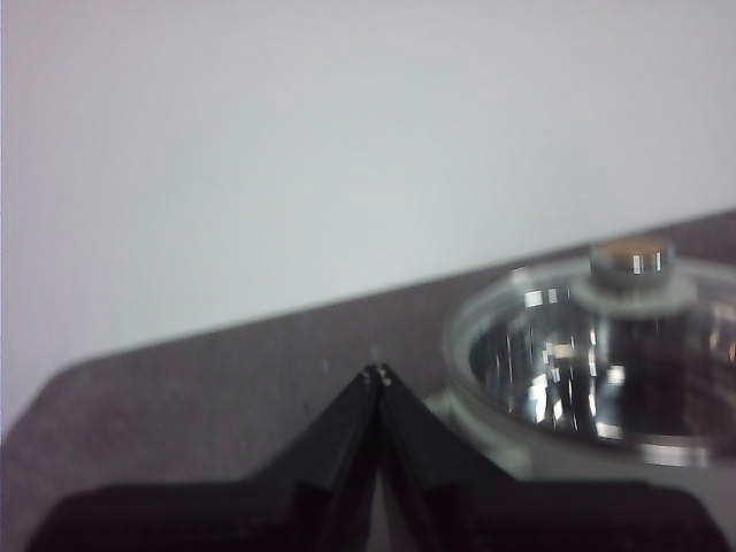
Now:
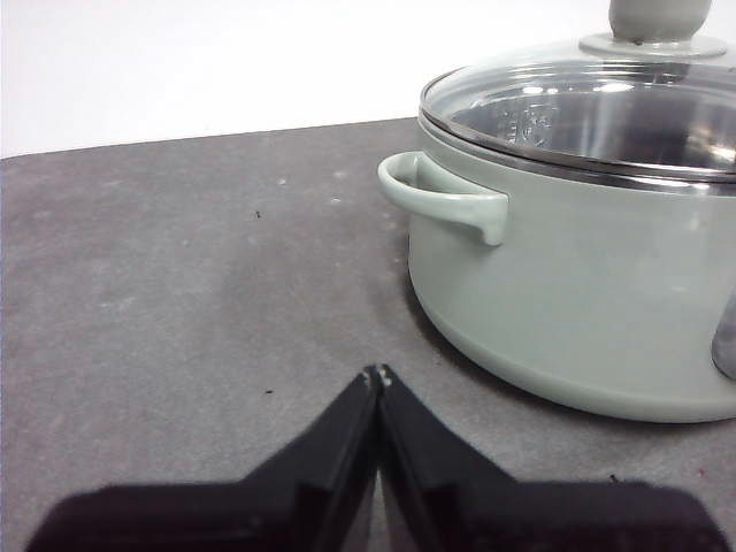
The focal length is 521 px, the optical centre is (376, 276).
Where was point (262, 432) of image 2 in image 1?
out of view
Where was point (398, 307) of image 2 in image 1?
hidden
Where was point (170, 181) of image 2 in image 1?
[225, 376]
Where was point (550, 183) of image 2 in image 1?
[564, 448]
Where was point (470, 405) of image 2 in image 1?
out of view
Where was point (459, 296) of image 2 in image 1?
hidden
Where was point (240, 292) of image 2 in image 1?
hidden
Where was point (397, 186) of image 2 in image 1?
hidden
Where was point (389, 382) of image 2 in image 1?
on the gripper
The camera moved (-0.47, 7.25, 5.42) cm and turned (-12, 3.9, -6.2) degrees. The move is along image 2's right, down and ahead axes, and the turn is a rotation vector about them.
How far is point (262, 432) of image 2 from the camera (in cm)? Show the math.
Same point in image 1: out of view, so can't triangulate
Estimated depth: about 27.4 cm
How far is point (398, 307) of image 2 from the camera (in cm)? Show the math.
Same point in image 1: hidden, so can't triangulate
Estimated depth: about 36.4 cm
